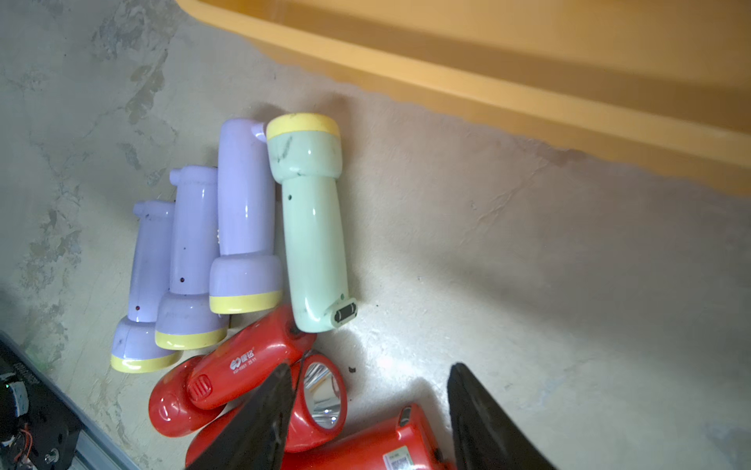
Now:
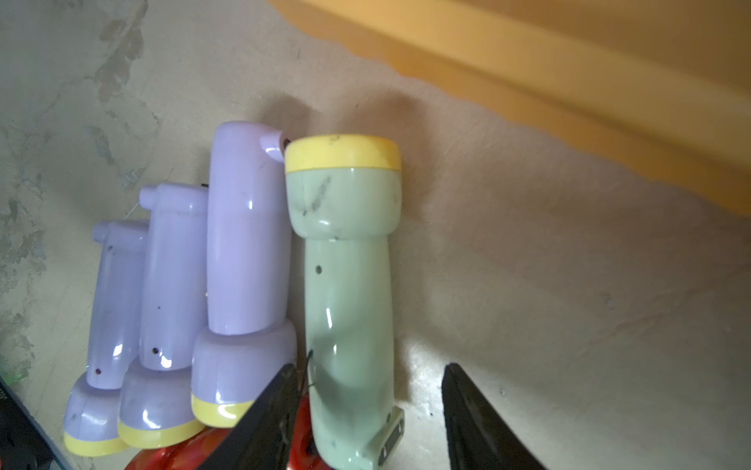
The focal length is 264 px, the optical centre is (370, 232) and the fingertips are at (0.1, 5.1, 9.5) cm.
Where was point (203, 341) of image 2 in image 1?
[218, 260]
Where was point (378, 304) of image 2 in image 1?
[330, 219]
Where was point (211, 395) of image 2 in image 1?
[225, 291]
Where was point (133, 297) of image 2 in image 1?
[163, 250]
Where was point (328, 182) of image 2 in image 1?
[291, 140]
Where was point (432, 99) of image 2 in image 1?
[360, 96]
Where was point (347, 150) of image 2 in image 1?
[301, 120]
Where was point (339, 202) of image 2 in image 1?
[298, 151]
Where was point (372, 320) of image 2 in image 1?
[327, 228]
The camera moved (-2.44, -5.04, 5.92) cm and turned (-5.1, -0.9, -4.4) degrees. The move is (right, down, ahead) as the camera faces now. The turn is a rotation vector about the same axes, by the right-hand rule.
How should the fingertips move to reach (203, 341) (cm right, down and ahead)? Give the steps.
In image 1: (218, 260)
Lens distortion: small
With the camera's turn undone = (218, 260) rotated by (5.1, 0.9, 4.4) degrees = (223, 225)
Parallax in y = 225 − 341 = -116 px
Pixels from centre = 225 − 232 = -7 px
Depth = (focal length × move down − pixels from centre × move ahead) ÷ parallax = (264 × (-5.04) − (-7) × 5.92) ÷ (-116) = (-1330.56 − (-41.44)) ÷ (-116) = -1289.12 ÷ (-116) = 11.1 cm
Right of the camera ≈ -7.0 cm
Down from the camera ≈ 4.3 cm
From the fingertips = (right, down, depth) − fingertips = (-7.0, 4.3, 11.1) − (0.1, 5.1, 9.5) = (-7.1, -0.8, 1.6) cm
Between the fingers? no
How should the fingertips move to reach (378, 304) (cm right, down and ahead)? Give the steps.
In image 1: (330, 219)
Lens distortion: small
With the camera's turn undone = (330, 219) rotated by (5.1, 0.9, 4.4) degrees = (336, 192)
Parallax in y = 192 − 304 = -112 px
Pixels from centre = 192 − 232 = -40 px
Depth = (focal length × move down − pixels from centre × move ahead) ÷ parallax = (264 × (-5.04) − (-40) × 5.92) ÷ (-112) = (-1330.56 − (-236.8)) ÷ (-112) = -1093.76 ÷ (-112) = 9.8 cm
Right of the camera ≈ 0.3 cm
Down from the camera ≈ 2.5 cm
From the fingertips = (right, down, depth) − fingertips = (0.3, 2.5, 9.8) − (0.1, 5.1, 9.5) = (0.2, -2.6, 0.3) cm
Between the fingers? no
